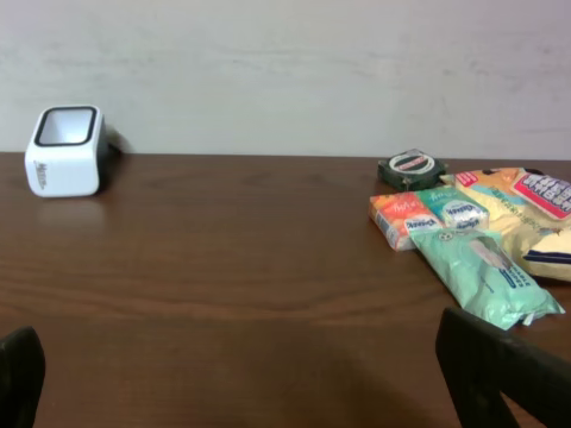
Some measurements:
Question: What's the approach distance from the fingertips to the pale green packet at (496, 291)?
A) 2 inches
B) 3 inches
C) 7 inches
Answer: C

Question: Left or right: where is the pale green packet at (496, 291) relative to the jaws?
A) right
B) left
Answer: A

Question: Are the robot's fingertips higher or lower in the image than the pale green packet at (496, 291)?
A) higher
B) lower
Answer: B

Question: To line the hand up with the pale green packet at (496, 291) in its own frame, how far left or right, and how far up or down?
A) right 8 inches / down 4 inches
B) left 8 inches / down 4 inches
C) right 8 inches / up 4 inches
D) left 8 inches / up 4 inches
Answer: A

